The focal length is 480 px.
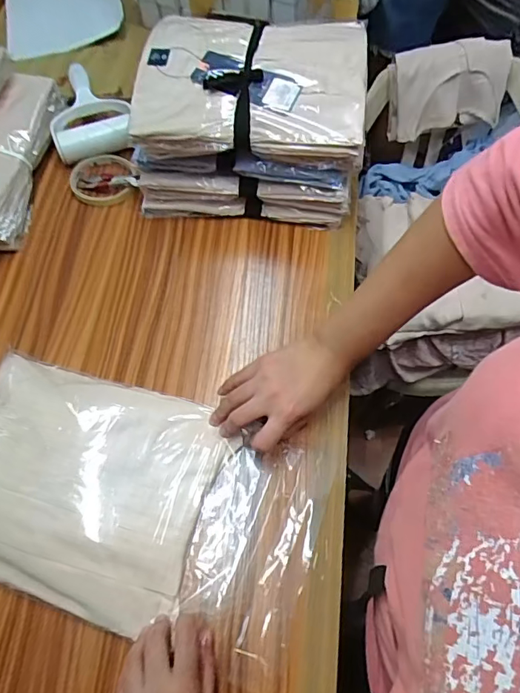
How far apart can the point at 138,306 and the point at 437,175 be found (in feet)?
2.458

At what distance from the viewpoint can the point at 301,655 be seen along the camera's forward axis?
420 millimetres

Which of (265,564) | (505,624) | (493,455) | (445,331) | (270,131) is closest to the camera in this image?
(505,624)

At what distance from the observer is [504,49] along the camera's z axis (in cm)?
89.3

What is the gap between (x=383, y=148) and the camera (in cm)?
97.4

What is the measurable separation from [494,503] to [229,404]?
0.965ft

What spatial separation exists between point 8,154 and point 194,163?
9.33 inches

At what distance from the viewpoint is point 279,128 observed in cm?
51.7

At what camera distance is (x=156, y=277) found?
0.588 meters

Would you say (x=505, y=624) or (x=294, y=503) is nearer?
(x=505, y=624)

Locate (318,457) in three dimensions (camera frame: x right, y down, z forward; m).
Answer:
(0.059, 0.112, 0.488)

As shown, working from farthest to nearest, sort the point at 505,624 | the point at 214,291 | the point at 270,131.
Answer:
the point at 214,291 → the point at 270,131 → the point at 505,624

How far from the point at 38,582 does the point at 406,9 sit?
4.328 feet

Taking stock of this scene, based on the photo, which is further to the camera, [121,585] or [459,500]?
[121,585]

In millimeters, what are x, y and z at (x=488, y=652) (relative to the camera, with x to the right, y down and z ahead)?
(88, 119, 187)

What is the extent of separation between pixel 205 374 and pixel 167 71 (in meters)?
0.344

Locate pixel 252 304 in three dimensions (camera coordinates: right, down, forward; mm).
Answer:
(-9, -50, 570)

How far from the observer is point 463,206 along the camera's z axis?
0.357 meters

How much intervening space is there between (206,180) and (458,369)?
672mm

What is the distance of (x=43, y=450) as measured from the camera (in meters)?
0.455

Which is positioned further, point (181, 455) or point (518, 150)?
point (181, 455)

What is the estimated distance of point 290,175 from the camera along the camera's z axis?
56.0 centimetres

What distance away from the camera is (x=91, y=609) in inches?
16.49
